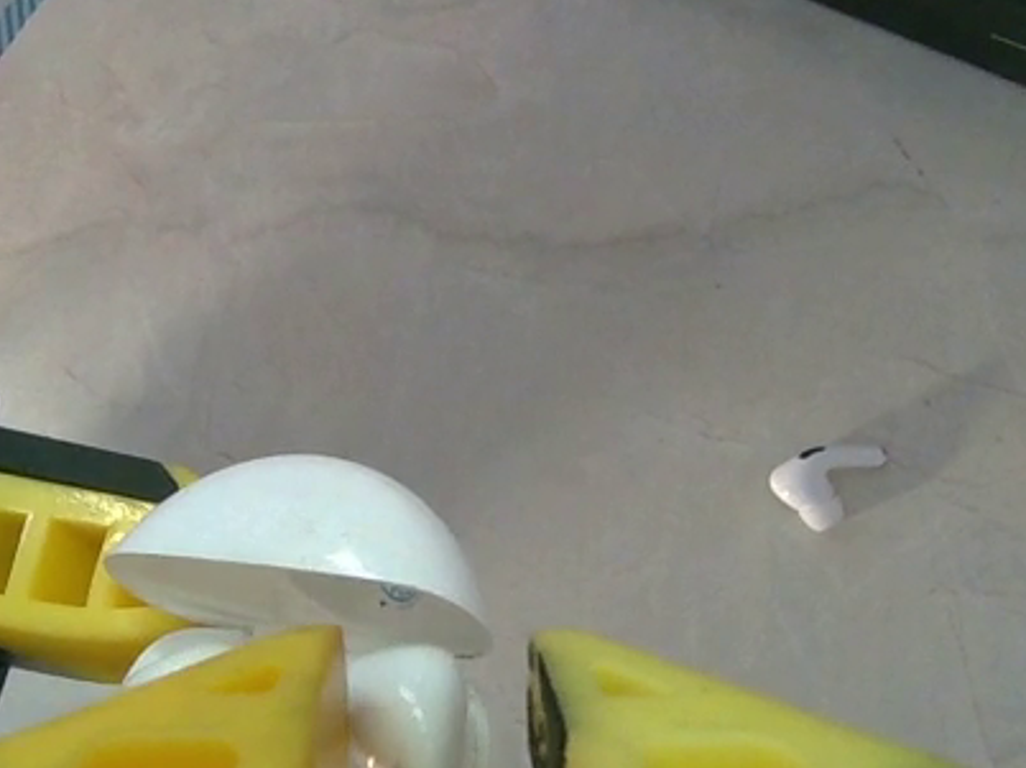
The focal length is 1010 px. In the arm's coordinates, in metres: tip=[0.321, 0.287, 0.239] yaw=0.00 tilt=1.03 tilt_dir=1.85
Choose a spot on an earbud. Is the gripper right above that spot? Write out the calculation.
Earbud: pixel (800, 483)
Going straight down, the gripper lands at: (502, 701)
Offset right in the picture: about 0.018 m
Offset up in the picture: about 0.081 m
Picture right, in the arm's axes = (cos(yaw), sin(yaw)) = (cos(0.00), sin(0.00)) = (1.000, 0.000)
Picture up, in the arm's axes = (-sin(yaw), cos(yaw)) = (0.000, 1.000)
Move = offset right * picture right + offset up * picture up = 0.018 * (1.000, 0.000) + 0.081 * (0.000, 1.000) = (0.018, 0.081) m
Target = tip + move = (0.321, 0.287) + (0.018, 0.081) = (0.339, 0.368) m
Distance to move = sqrt(0.018^2 + 0.081^2) = 0.083 m
Lined up (within 0.02 m)? 0.083 >= 0.02, so no
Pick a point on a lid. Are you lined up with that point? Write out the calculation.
Lid: pixel (284, 539)
Going straight down, the gripper lands at: (502, 701)
Offset right in the picture: about -0.018 m
Offset up in the picture: about 0.015 m
Picture right, in the arm's axes = (cos(yaw), sin(yaw)) = (cos(0.00), sin(0.00)) = (1.000, 0.000)
Picture up, in the arm's axes = (-sin(yaw), cos(yaw)) = (0.000, 1.000)
Move = offset right * picture right + offset up * picture up = -0.018 * (1.000, 0.000) + 0.015 * (0.000, 1.000) = (-0.018, 0.015) m
Target = tip + move = (0.321, 0.287) + (-0.018, 0.015) = (0.303, 0.302) m
Distance to move = sqrt((-0.018)^2 + 0.015^2) = 0.023 m
Lined up (within 0.02 m)? 0.023 >= 0.02, so no
